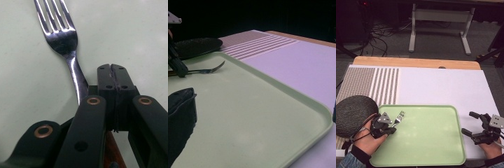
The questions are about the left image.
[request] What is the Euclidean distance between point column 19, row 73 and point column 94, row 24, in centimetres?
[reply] Roughly 6.9 cm
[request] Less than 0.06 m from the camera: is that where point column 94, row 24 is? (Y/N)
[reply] N
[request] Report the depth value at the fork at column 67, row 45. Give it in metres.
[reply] Roughly 0.119 m
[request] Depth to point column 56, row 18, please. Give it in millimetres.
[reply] Roughly 126 mm
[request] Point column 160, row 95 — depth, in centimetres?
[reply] Roughly 10.8 cm
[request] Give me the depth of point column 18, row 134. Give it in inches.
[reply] Roughly 4.0 in
